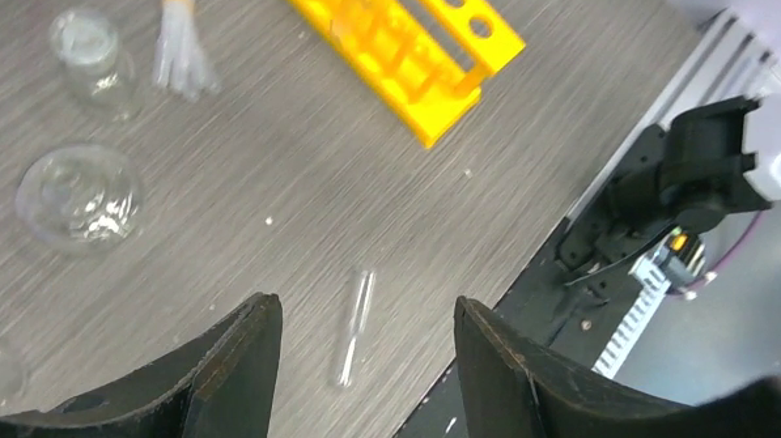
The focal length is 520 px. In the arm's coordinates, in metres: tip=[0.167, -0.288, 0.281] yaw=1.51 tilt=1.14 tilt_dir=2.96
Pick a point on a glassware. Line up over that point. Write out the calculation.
Glassware: pixel (79, 196)
Going straight down, the gripper lands at: (282, 347)
Gap right in the picture ≈ -0.136 m
Gap up in the picture ≈ 0.088 m
Picture right, in the arm's axes = (cos(yaw), sin(yaw)) = (cos(1.51), sin(1.51)) = (0.061, 0.998)
Picture up, in the arm's axes = (-sin(yaw), cos(yaw)) = (-0.998, 0.061)
Move = gap right × picture right + gap up × picture up = -0.136 × (0.061, 0.998) + 0.088 × (-0.998, 0.061) = (-0.096, -0.130) m
New position = tip + move = (0.167, -0.288) + (-0.096, -0.130) = (0.071, -0.418) m
Length of the move = √((-0.096)² + (-0.130)²) = 0.162 m
Lined up already (within 0.02 m)? 0.162 ≥ 0.02, so no
